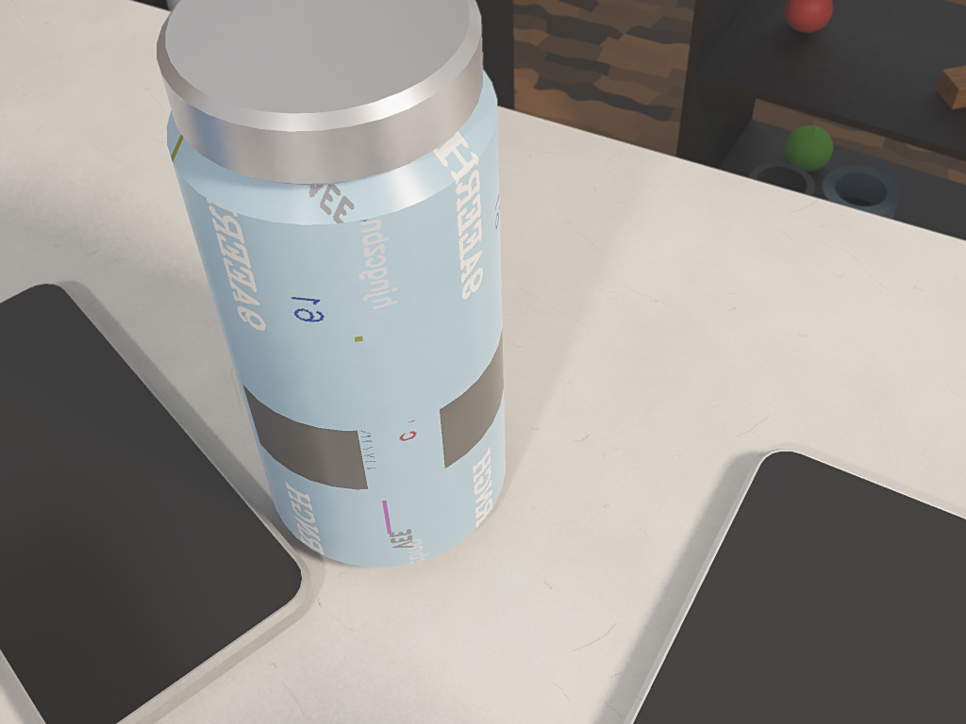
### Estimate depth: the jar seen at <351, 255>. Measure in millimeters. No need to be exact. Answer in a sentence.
In this image, the depth of the jar seen at <351, 255> is roughly 203 mm.

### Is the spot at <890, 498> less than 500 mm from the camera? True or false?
true

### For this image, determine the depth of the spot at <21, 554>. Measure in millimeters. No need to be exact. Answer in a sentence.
The spot at <21, 554> lies at roughly 286 mm from the camera.

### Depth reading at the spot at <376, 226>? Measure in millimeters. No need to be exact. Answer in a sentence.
From the viewpoint of this photo, the spot at <376, 226> is 199 mm away.

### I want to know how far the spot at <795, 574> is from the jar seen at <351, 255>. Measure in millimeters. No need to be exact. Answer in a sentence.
As the crow flies, the spot at <795, 574> to the jar seen at <351, 255> is 141 mm.

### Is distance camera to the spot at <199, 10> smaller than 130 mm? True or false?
false

